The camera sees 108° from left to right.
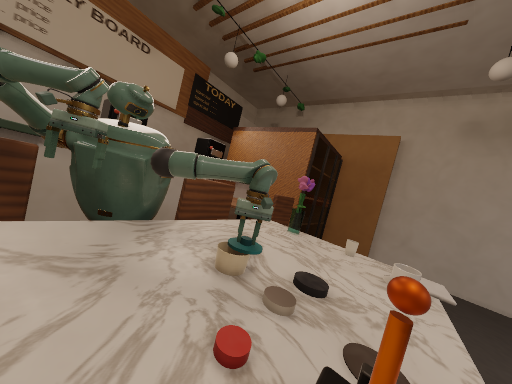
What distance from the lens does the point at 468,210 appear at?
307.9 centimetres

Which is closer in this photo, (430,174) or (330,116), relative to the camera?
(430,174)

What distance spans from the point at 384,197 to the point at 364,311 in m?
3.96

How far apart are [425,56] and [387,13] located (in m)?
0.98

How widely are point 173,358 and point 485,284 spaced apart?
4685 millimetres

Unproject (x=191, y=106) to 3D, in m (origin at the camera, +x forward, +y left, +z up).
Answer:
(3.778, 1.313, 1.741)

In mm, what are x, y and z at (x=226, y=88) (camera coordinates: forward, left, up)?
(5013, 797, 2796)

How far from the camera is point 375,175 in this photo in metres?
3.71

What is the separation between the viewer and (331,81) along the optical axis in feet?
12.24

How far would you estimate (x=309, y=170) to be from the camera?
285.8 cm

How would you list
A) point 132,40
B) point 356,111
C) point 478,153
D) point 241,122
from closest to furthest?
point 132,40, point 478,153, point 356,111, point 241,122

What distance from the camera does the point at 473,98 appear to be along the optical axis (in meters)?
3.19

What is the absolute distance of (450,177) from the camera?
324.9 cm

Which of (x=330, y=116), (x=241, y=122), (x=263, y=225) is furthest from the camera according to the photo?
(x=241, y=122)

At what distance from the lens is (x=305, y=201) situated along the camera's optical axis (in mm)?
4501

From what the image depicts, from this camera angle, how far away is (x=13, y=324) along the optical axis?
24.5 cm

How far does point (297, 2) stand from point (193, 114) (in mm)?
2513

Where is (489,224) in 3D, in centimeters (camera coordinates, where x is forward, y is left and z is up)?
(293.0, -368.6, -51.3)

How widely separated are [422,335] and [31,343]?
0.73 metres

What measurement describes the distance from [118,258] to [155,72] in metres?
3.75

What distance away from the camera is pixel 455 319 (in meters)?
2.23

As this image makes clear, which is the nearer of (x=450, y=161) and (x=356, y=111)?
(x=450, y=161)

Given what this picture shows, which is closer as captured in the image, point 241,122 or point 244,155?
point 244,155
